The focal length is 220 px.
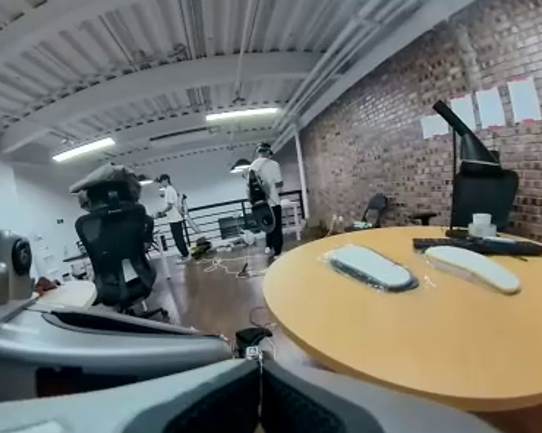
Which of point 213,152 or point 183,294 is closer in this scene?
point 183,294

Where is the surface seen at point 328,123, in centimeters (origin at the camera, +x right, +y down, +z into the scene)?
(103.8, -169.4, 390.6)

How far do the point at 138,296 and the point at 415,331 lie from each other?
5.409ft

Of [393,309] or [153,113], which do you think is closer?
[393,309]

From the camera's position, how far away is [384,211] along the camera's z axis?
282.2 cm

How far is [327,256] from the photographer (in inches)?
29.55

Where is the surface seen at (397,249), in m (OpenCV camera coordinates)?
(0.440, 0.103, 0.707)

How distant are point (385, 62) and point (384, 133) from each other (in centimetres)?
86.7

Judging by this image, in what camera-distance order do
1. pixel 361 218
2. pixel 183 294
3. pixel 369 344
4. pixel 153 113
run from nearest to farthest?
pixel 369 344, pixel 183 294, pixel 361 218, pixel 153 113

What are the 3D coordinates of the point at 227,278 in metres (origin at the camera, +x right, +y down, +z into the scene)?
(-0.570, 0.813, 2.793)

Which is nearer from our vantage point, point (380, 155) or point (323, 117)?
point (380, 155)

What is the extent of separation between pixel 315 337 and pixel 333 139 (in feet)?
13.118

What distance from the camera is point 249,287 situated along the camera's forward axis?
7.942 feet

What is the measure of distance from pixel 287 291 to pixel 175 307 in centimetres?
205.2

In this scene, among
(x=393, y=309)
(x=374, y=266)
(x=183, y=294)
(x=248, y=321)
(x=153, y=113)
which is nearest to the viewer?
(x=393, y=309)

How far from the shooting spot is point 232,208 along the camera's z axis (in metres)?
5.140

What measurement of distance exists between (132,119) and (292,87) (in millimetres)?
3194

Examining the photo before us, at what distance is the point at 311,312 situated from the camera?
407 millimetres

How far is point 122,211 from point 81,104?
2595mm

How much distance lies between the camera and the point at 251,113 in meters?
3.712

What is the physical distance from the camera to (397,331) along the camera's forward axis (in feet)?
0.982

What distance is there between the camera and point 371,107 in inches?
107.72

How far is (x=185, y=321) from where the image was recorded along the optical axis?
5.953 feet
